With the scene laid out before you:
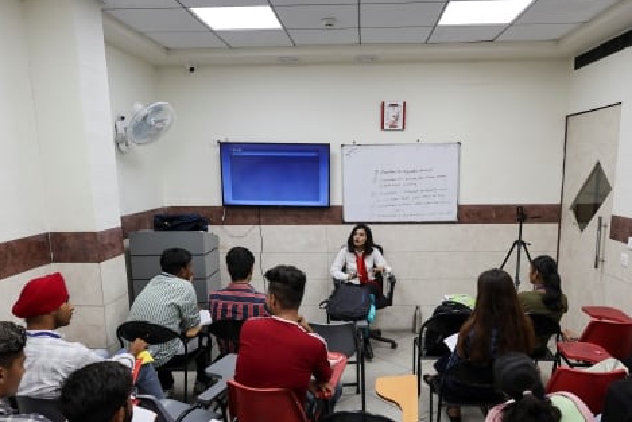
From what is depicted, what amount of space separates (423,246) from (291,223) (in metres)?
1.49

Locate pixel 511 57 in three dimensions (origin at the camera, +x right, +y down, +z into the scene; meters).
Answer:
(2.02, -1.55, 4.60)

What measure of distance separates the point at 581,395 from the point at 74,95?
3.59 m

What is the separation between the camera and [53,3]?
3199 millimetres

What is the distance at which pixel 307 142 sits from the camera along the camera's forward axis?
494 centimetres

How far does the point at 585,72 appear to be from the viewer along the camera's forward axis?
170 inches

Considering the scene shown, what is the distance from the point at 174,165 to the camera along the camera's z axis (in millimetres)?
5127

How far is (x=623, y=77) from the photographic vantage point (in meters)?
3.65

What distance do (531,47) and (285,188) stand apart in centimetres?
282

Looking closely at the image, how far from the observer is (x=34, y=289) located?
2215 mm

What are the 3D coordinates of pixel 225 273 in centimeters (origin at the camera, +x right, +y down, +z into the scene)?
(-99, 71, 503)

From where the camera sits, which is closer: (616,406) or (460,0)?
(616,406)

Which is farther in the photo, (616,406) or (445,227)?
(445,227)

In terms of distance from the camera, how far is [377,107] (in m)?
4.84

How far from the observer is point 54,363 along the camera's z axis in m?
2.02

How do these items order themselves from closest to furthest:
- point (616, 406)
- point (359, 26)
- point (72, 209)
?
point (616, 406) → point (72, 209) → point (359, 26)

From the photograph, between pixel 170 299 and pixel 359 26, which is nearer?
pixel 170 299

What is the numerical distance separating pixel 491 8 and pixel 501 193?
1989 millimetres

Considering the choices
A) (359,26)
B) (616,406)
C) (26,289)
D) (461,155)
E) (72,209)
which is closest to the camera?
(616,406)

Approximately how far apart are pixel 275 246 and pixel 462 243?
208 cm

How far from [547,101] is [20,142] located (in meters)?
4.68

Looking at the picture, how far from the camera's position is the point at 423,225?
15.9 feet

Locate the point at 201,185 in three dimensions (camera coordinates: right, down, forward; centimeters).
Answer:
(-124, -25, 510)
